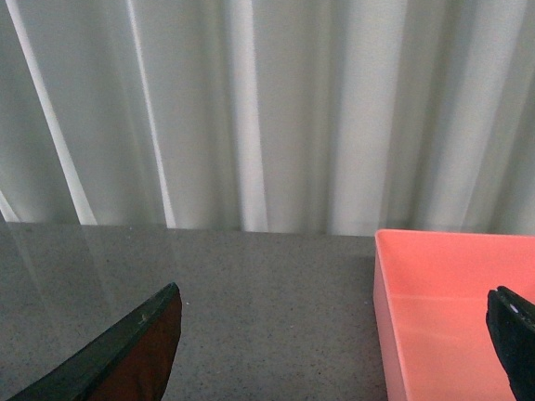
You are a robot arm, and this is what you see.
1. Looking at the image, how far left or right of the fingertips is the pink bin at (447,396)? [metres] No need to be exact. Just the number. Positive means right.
+0.15
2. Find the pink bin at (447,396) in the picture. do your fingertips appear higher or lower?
higher
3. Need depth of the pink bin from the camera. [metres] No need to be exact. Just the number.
0.40
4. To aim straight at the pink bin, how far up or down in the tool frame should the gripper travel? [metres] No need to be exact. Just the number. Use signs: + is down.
+0.30
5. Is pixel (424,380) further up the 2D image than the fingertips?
no
